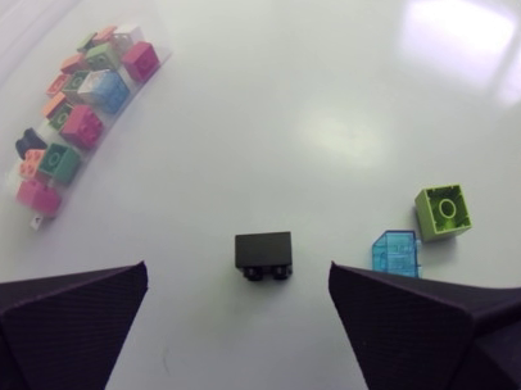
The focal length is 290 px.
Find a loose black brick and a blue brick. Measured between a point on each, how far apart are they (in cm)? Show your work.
Loose black brick: pixel (264, 254), depth ~ 15.6 cm
Blue brick: pixel (395, 254), depth ~ 14.2 cm
Gap in the image plane ~ 7.3 cm
Depth gap = 15.6 - 14.2 = 1.4 cm
Straight-line distance = sqrt(gap in the image plane**2 + depth gap**2) = sqrt(7.3**2 + 1.4**2) = 7.4 cm
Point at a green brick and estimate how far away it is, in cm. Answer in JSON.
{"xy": [442, 211], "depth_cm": 16.0}
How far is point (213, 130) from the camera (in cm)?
23.7
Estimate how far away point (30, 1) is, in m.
0.121
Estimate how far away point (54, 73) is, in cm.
17.5
